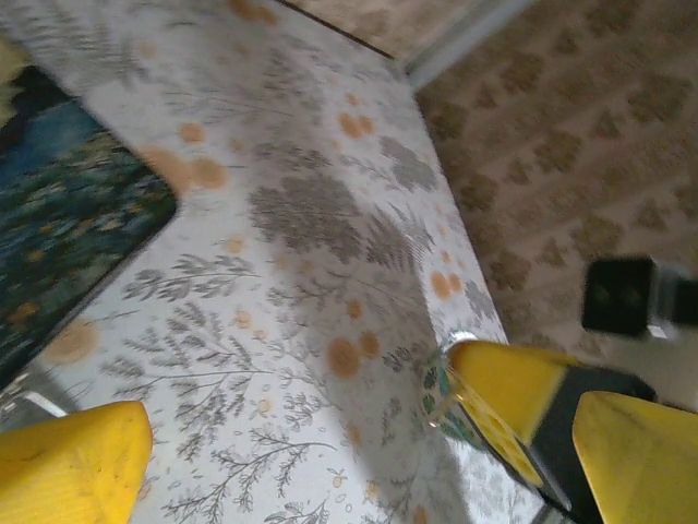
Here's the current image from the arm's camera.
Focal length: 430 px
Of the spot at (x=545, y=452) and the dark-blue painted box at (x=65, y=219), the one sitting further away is the dark-blue painted box at (x=65, y=219).
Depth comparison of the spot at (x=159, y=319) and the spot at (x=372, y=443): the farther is the spot at (x=372, y=443).
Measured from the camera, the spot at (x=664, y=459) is 2.7in away.
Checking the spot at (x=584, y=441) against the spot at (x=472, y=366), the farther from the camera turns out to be the spot at (x=472, y=366).
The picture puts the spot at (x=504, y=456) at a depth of 7.5in.
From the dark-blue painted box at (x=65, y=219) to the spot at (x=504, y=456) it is 8.8in.
